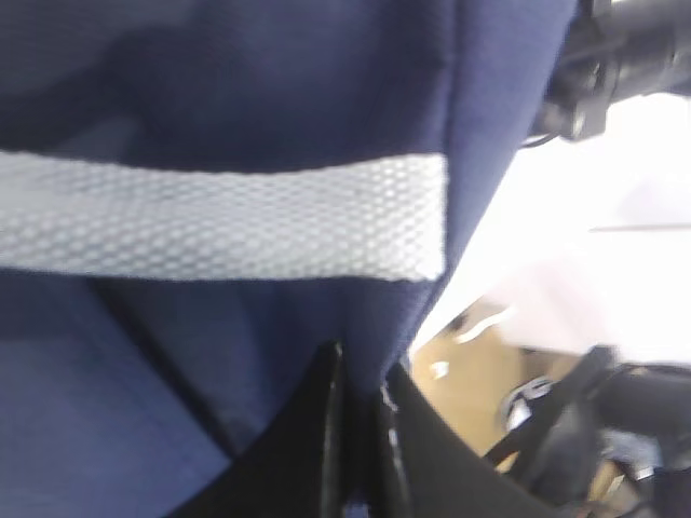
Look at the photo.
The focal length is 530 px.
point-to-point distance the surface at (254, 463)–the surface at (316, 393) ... 2.2 centimeters
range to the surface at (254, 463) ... 7.2 centimeters
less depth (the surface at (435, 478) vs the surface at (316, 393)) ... the surface at (435, 478)
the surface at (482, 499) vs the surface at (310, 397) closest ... the surface at (482, 499)
